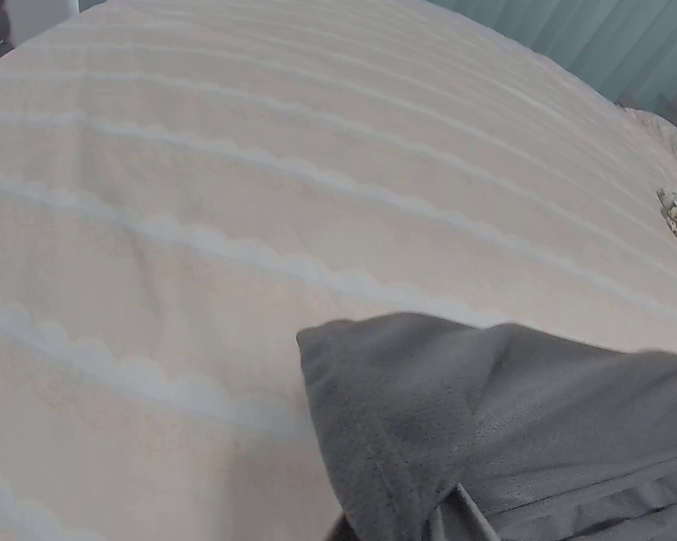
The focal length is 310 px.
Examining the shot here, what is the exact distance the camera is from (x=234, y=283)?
0.517 feet

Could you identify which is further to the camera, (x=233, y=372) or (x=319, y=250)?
(x=319, y=250)

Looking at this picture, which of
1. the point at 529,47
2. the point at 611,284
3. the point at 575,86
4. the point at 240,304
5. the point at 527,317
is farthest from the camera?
the point at 529,47

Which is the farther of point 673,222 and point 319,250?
point 673,222

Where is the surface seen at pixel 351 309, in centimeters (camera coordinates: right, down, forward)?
(0.7, 2.0, 16.0)

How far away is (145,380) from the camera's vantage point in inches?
4.87

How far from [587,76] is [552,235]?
161.6 centimetres

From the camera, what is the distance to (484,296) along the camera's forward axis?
0.181 m

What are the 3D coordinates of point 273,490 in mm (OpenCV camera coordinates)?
(-30, 86, 106)

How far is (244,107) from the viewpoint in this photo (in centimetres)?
24.8

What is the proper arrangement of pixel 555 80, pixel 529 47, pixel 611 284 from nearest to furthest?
pixel 611 284, pixel 555 80, pixel 529 47

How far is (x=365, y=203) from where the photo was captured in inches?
8.15

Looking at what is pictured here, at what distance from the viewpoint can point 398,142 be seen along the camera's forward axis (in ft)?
0.846

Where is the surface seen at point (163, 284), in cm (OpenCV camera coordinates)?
(-8.9, 0.5, 15.1)

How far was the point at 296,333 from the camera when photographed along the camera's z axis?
14.8 centimetres

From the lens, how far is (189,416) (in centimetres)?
11.8

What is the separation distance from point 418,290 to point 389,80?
282 mm

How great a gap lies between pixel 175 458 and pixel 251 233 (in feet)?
0.389

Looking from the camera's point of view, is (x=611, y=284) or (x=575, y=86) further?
(x=575, y=86)

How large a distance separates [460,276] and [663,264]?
36.0 cm

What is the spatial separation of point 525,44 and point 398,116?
141.5 centimetres

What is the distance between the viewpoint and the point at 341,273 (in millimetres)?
172

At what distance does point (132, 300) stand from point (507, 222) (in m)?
0.259
